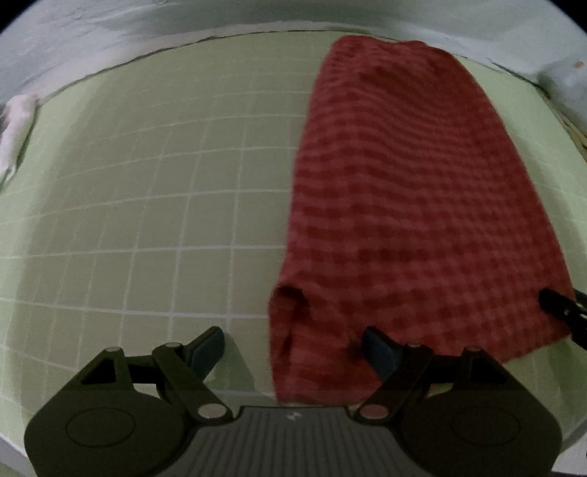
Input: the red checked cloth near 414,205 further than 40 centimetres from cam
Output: nope
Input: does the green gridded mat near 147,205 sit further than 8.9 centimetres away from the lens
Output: yep
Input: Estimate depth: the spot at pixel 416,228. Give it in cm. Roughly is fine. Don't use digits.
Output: sixteen centimetres
